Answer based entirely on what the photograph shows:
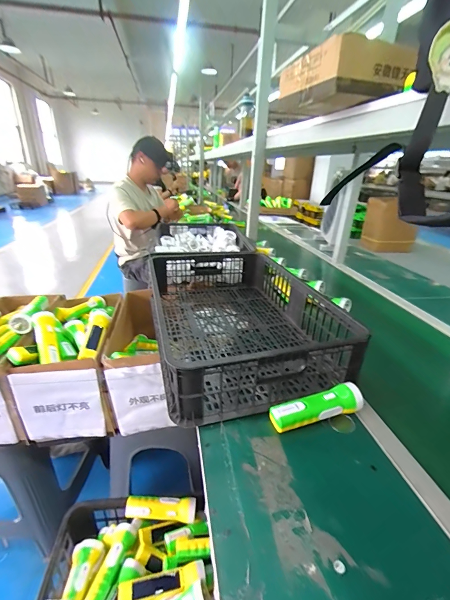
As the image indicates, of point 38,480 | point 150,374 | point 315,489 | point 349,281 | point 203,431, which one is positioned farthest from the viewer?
point 349,281

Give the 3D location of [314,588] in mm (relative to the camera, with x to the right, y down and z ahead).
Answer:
(100, 321, 330)

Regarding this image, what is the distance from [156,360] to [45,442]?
0.387 meters

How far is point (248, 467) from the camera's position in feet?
1.514

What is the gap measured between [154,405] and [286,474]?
434 mm

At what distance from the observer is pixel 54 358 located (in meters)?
0.734

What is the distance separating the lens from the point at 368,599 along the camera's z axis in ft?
1.060

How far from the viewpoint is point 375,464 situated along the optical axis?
0.473 m

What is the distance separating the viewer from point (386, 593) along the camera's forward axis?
0.328 meters

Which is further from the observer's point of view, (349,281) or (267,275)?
(349,281)

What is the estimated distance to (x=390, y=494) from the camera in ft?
1.406

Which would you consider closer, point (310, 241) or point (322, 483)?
point (322, 483)

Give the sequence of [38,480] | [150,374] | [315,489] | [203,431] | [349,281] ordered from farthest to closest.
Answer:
[349,281], [38,480], [150,374], [203,431], [315,489]

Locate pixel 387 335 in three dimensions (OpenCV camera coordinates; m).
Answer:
(0.727, 0.160, 1.326)

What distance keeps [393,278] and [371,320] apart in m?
0.214

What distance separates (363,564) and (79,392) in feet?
2.124

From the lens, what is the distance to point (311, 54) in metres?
0.565

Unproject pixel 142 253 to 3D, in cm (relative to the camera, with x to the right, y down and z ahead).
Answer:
(-50.8, -28.6, 183.4)

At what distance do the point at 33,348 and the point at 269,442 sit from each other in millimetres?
638

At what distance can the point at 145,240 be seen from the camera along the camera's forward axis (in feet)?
5.817

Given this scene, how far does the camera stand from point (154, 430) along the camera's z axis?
82.0 centimetres

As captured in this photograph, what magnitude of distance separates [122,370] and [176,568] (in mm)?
434

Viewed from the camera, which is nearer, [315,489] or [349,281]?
[315,489]
